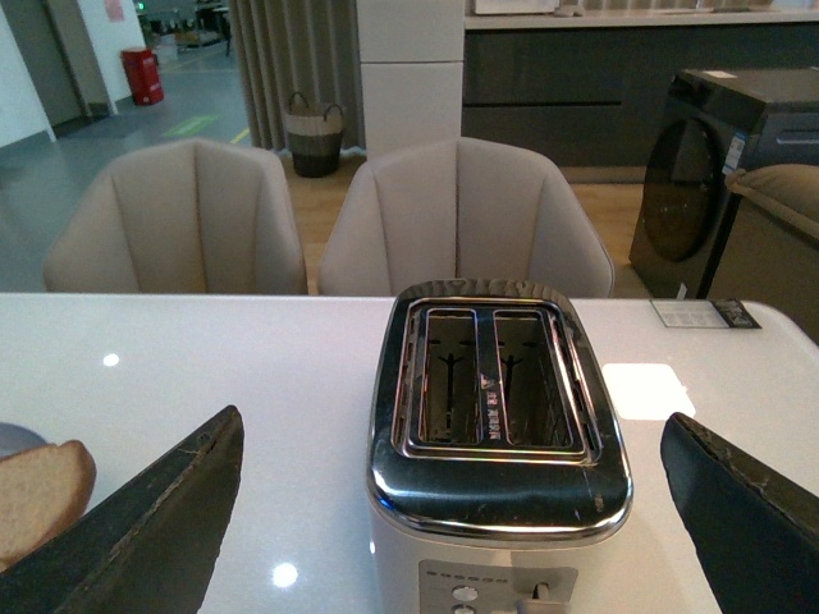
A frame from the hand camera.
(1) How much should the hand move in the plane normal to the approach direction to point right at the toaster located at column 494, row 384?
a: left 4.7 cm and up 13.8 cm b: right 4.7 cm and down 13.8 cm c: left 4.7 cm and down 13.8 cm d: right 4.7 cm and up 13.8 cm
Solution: b: right 4.7 cm and down 13.8 cm
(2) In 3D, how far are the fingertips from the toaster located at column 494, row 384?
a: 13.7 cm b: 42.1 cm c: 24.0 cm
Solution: c: 24.0 cm
